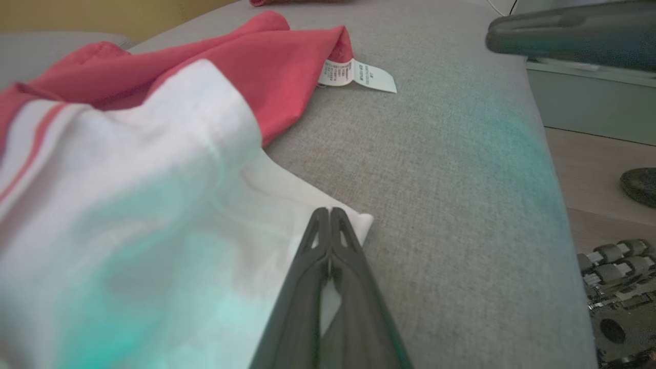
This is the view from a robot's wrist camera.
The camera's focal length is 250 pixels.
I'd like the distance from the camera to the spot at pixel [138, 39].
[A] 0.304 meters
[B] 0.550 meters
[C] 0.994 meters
[B] 0.550 meters
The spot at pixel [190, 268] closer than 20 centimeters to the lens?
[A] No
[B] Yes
[B] Yes
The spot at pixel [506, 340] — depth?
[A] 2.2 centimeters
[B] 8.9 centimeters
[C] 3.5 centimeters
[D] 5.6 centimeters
[B] 8.9 centimeters
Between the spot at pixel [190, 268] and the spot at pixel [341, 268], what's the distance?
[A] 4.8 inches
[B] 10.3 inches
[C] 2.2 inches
[C] 2.2 inches
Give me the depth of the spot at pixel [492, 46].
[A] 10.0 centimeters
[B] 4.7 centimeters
[A] 10.0 centimeters
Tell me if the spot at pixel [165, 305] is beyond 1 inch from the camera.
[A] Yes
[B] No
[A] Yes
